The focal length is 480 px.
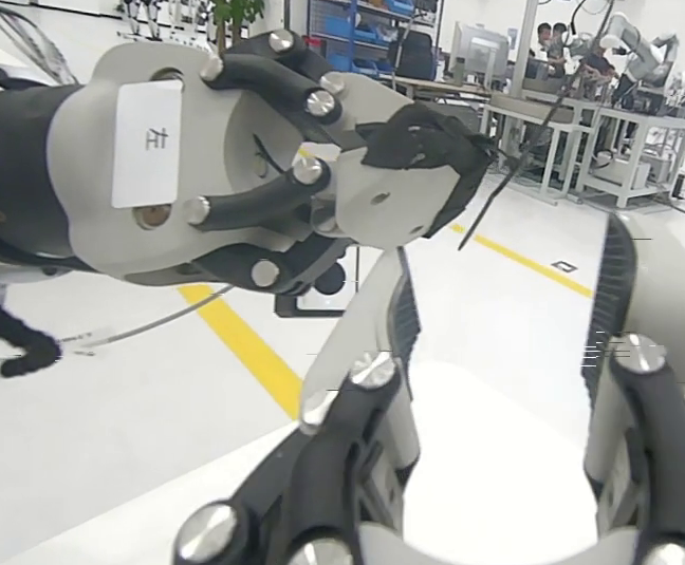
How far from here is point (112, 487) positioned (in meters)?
1.264

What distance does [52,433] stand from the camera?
1.412 m

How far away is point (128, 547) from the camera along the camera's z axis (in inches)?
15.28

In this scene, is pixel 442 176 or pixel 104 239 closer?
pixel 442 176

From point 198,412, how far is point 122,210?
1375mm

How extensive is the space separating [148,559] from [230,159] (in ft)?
1.065

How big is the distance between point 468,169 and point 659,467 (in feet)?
0.307

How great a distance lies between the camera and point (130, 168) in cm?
15.7

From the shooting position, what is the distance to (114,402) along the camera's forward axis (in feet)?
4.917

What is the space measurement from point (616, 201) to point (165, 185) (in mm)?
4137

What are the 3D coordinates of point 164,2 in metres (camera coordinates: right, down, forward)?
(-1.728, -2.965, 5.632)

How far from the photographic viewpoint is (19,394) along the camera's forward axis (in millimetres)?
1536

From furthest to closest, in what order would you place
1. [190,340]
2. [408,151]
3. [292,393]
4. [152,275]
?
[190,340], [292,393], [152,275], [408,151]

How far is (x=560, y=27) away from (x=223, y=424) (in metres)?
3.877

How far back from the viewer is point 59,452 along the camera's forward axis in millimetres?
1361

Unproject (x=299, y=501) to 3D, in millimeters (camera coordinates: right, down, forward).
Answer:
(-4, 30, 73)

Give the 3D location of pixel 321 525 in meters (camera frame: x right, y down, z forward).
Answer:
(-0.001, 0.032, 0.068)

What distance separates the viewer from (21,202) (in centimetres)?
17.0

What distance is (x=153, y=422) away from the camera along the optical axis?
1430 mm

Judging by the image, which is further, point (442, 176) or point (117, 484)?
point (117, 484)

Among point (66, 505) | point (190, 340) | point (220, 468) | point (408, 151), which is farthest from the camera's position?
point (190, 340)

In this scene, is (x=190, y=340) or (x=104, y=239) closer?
(x=104, y=239)

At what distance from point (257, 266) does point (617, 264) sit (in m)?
0.100
